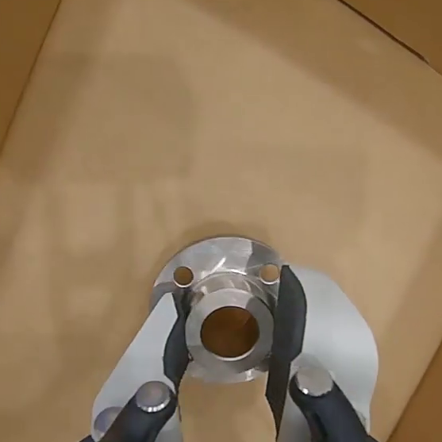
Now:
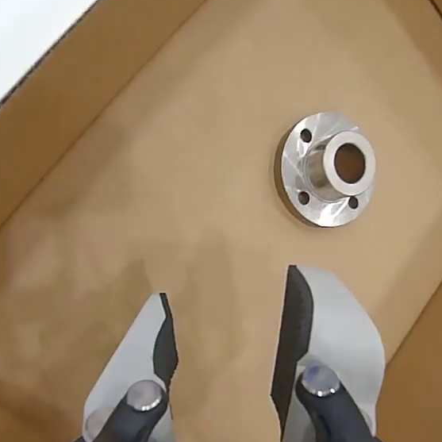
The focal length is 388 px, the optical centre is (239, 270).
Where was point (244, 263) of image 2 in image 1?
hidden
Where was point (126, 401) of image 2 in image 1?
on the gripper
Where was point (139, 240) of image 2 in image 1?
out of view
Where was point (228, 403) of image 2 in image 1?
out of view
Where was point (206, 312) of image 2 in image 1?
out of view
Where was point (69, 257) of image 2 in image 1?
out of view
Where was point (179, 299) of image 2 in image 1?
out of view
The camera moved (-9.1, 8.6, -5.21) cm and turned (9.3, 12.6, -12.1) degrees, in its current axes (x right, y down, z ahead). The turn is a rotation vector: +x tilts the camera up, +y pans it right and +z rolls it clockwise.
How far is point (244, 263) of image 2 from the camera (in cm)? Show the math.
Same point in image 1: hidden, so can't triangulate
Estimated depth ≈ 19.0 cm
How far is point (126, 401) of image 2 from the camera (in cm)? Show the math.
Same point in image 1: it moves with the camera, so can't triangulate
Estimated depth ≈ 8.4 cm
